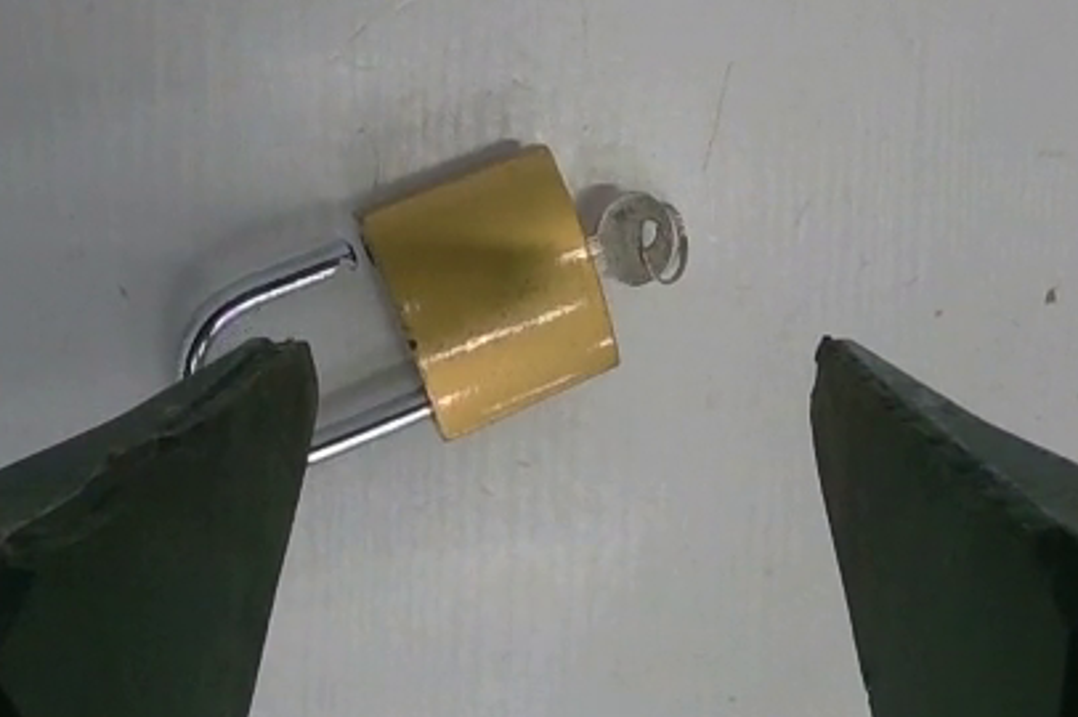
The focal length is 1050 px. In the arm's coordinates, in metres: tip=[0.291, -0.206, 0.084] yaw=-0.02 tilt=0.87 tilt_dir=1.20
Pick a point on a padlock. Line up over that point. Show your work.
Padlock: at (487, 264)
Going straight down, the gripper lands at: (463, 314)
Gap right in the image ≈ 0.005 m
Gap up in the image ≈ 0.009 m
Image right, in the arm's axes = (cos(yaw), sin(yaw)) = (cos(-0.02), sin(-0.02)) = (1.000, -0.020)
Image up, in the arm's axes = (-sin(yaw), cos(yaw)) = (0.020, 1.000)
Move = gap right × image right + gap up × image up = 0.005 × (1.000, -0.020) + 0.009 × (0.020, 1.000) = (0.005, 0.009) m
New position = tip + move = (0.291, -0.206) + (0.005, 0.009) = (0.296, -0.197) m
Distance to move = √(0.005² + 0.009²) = 0.010 m
Already lined up (within 0.02 m)? 0.010 < 0.02, so yes
